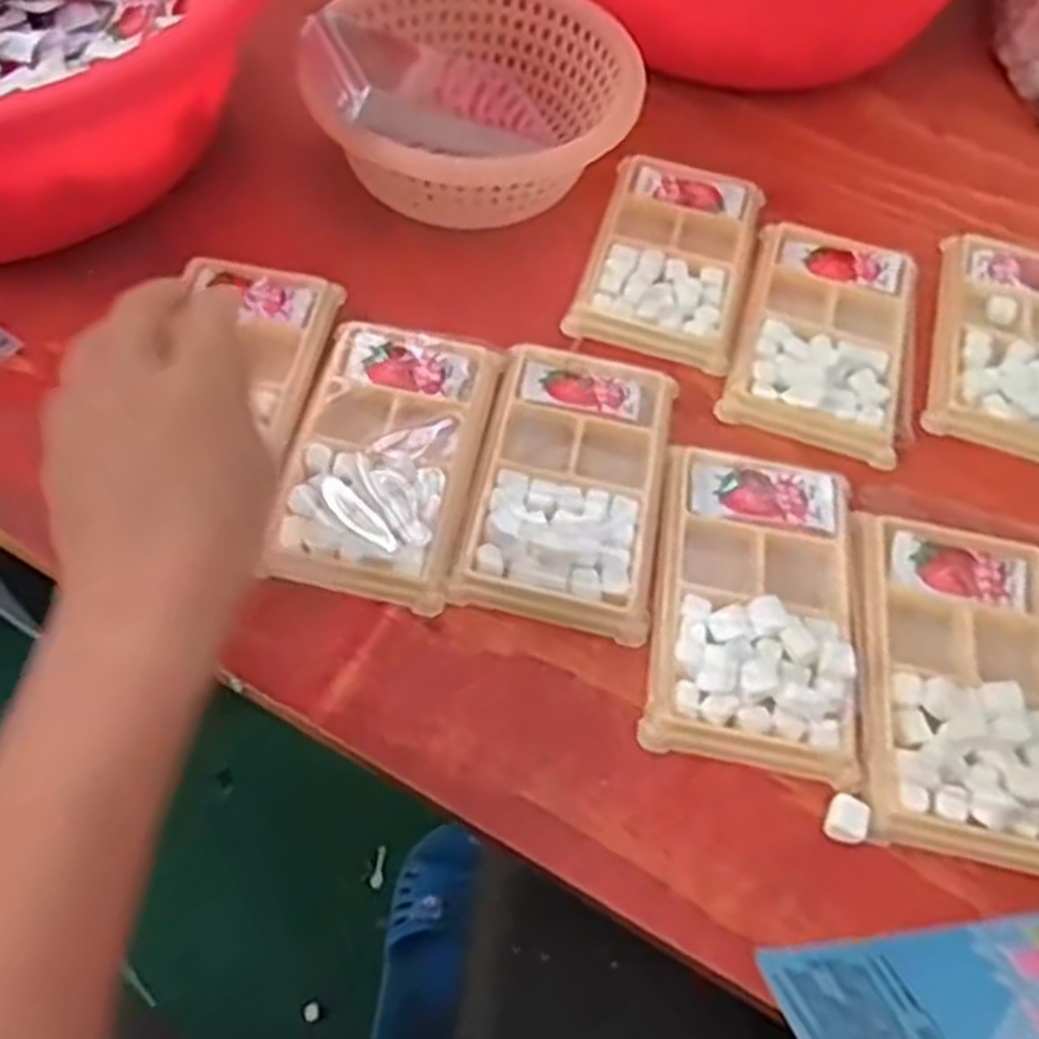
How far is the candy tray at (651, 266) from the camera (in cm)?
50.8
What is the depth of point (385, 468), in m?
0.422
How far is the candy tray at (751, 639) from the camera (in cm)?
39.2
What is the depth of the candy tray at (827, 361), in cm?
47.9
